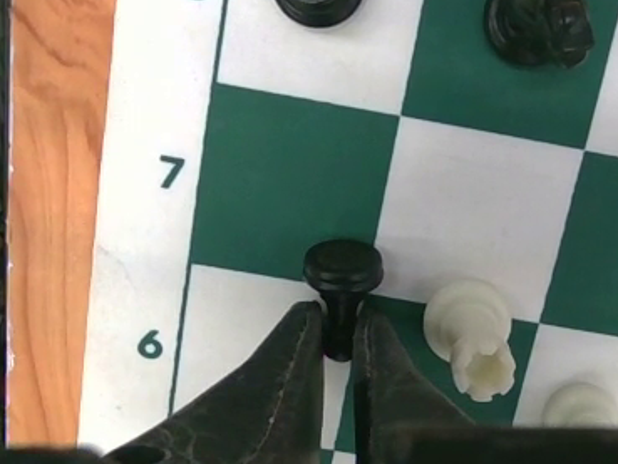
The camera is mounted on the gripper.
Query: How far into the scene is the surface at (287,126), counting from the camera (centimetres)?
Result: 14.1 cm
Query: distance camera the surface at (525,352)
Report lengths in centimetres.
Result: 14.8 cm
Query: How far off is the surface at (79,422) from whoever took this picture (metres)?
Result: 0.161 m
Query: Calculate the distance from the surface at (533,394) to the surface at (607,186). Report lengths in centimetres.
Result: 4.7 cm
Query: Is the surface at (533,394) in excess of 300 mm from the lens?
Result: no
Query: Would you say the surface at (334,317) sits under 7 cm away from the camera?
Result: no
